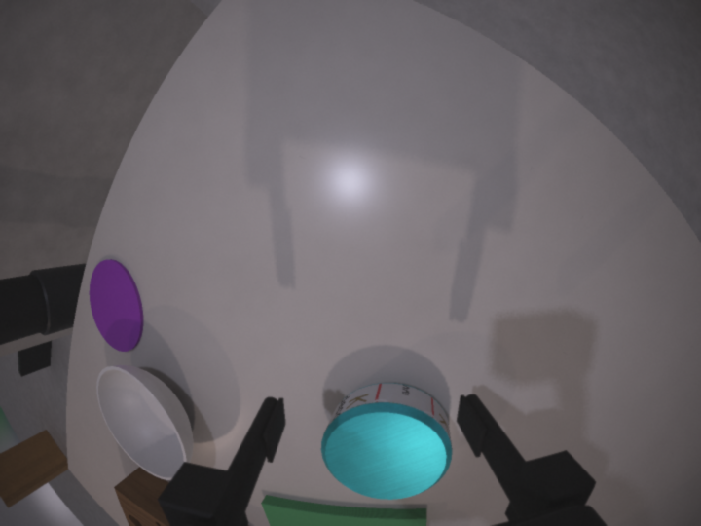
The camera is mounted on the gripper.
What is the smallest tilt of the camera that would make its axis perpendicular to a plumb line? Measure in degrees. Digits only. 77
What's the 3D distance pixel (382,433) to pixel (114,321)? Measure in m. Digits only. 0.268
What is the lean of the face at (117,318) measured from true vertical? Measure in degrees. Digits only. 90
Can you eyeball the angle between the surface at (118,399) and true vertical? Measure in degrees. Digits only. 32
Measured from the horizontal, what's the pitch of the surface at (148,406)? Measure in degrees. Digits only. 2
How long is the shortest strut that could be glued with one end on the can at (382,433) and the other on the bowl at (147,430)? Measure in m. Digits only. 0.115
